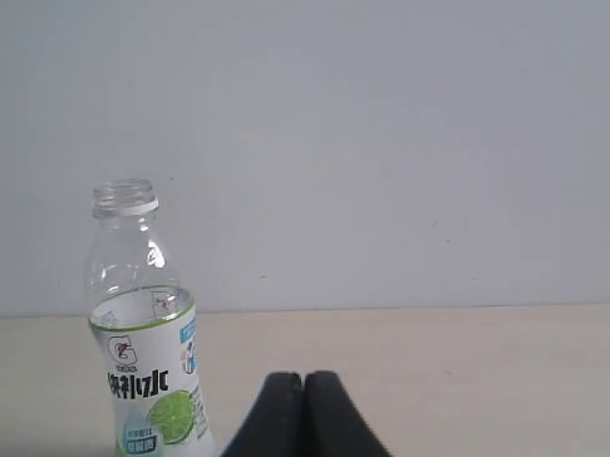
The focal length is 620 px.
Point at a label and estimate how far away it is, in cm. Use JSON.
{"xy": [163, 436], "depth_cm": 42.6}
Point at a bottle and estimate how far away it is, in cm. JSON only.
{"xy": [141, 310], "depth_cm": 40.1}
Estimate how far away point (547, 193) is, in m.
0.655
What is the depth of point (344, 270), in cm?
71.0
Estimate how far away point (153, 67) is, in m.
0.647
